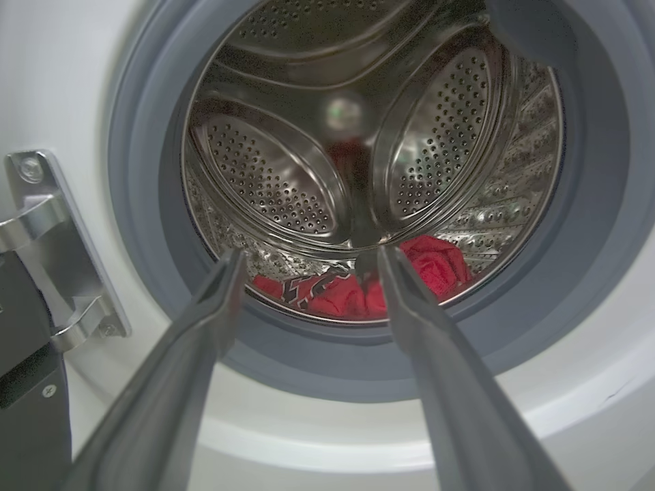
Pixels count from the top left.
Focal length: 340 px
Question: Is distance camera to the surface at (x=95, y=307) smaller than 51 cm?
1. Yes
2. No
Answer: 1

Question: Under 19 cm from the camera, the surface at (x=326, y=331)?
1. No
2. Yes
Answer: 1

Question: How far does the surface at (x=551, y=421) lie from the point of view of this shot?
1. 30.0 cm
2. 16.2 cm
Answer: 1

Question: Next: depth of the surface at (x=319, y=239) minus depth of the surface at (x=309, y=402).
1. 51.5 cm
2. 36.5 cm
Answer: 2

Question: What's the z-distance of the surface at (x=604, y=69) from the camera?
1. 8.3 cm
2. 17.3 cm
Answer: 2

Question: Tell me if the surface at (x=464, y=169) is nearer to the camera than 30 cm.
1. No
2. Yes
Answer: 1

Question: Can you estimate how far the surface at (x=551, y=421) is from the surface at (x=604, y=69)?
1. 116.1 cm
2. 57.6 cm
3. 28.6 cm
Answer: 3

